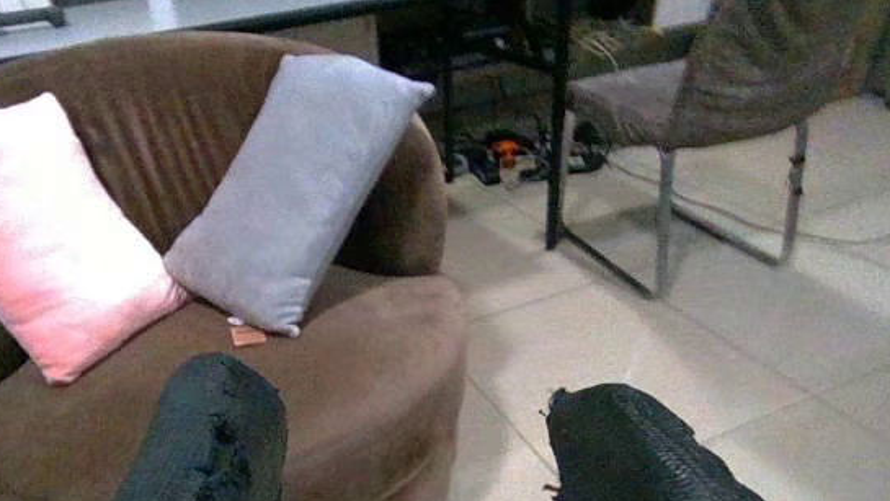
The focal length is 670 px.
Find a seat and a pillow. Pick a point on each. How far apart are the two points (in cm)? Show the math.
Seat: pixel (30, 456), depth ≈ 80.0 cm
Pillow: pixel (265, 237), depth ≈ 88.5 cm
Gap in the image plane ≈ 38.6 cm
Depth gap = 88.5 - 80.0 = 8.5 cm
Total distance = sqrt(gap in the image plane^2 + depth gap^2) = sqrt(38.6^2 + 8.5^2) = 39.5 cm
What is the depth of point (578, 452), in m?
0.092
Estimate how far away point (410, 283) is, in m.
1.028
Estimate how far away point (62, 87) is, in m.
1.052
